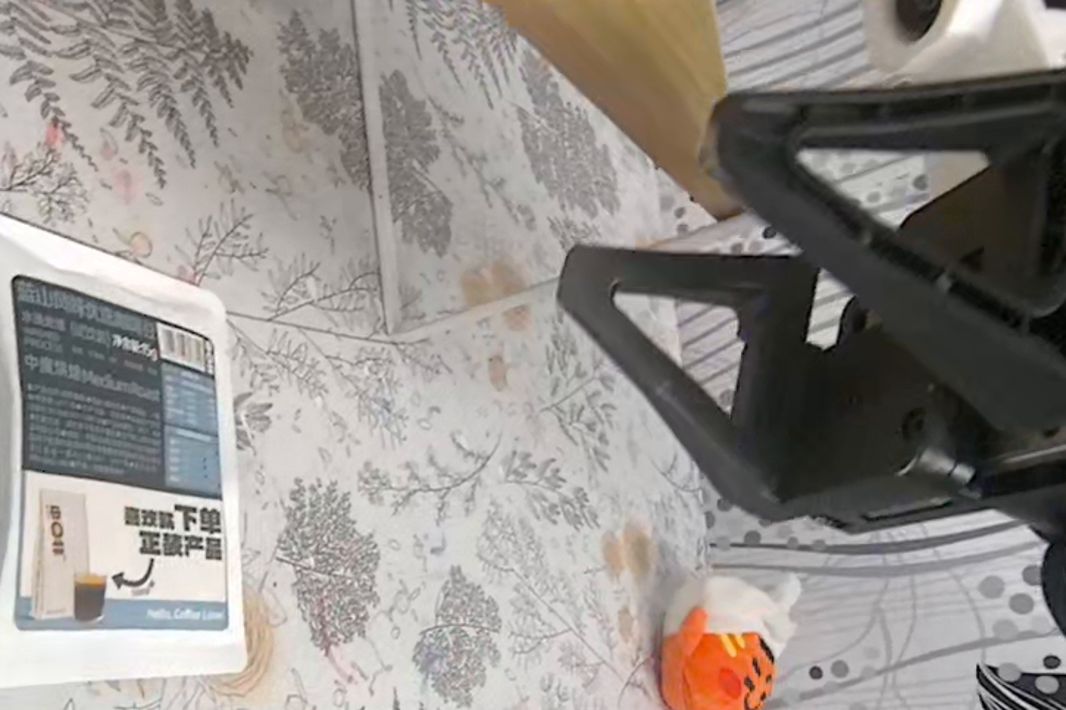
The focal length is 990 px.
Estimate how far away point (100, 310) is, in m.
0.302
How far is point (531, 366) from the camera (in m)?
0.561
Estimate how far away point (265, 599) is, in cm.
35.1
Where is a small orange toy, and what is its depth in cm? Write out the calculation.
Pixel: (730, 624)
Edges: (663, 641), (775, 664)
Span in pixels = √((775 - 663)² + (664 - 641)²) = 114 px
Physical span ≈ 7.4 cm
Depth = focal length · physical span / span in pixels = 990 · 7.4 / 114 = 64.3 cm
